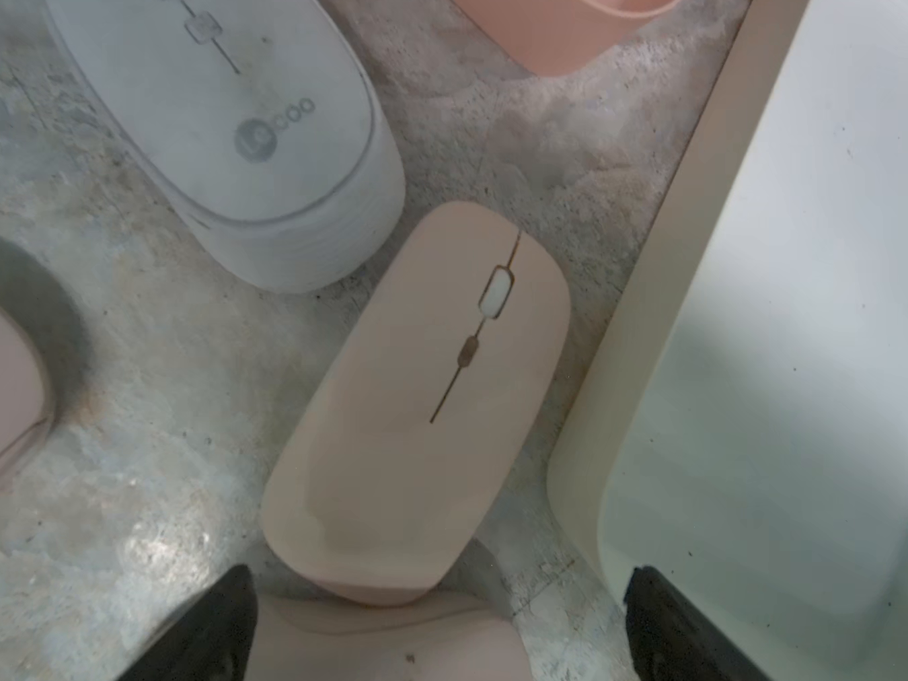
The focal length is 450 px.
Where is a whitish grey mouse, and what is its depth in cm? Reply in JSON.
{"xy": [233, 113], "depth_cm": 10.1}
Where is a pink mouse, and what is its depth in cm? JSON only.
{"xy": [386, 671], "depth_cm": 11.2}
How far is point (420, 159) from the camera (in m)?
0.14
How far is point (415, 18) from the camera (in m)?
0.14
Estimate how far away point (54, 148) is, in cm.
11.8
